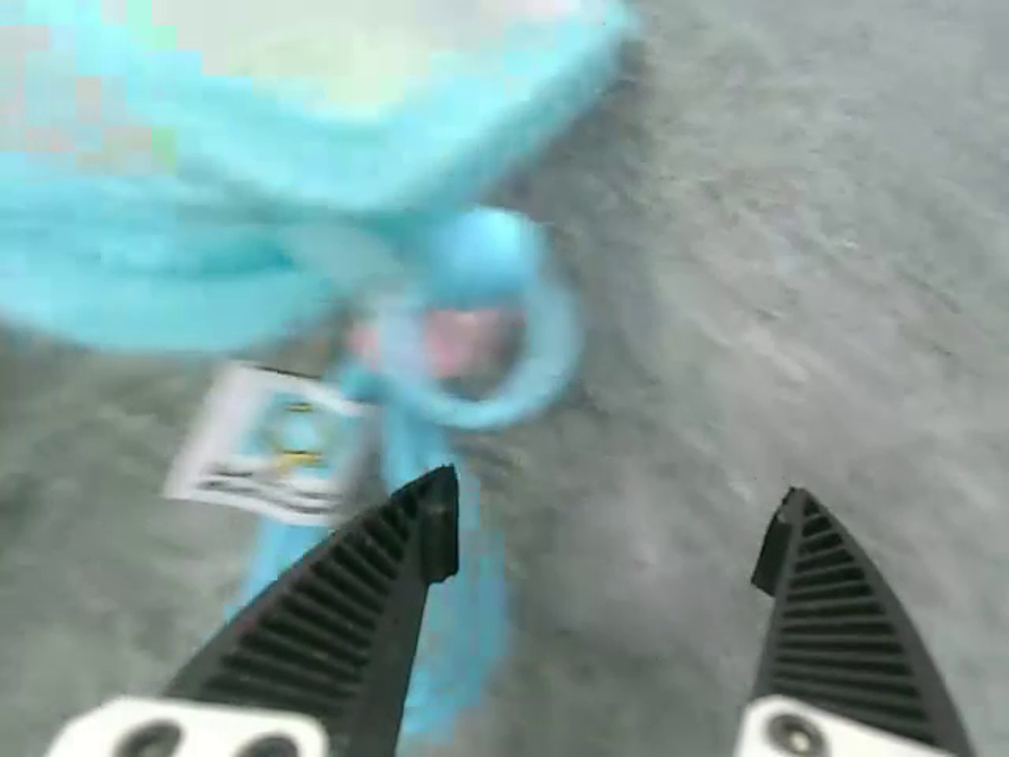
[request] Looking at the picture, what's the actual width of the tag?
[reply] 4.0 cm.
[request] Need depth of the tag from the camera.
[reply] 16.8 cm.
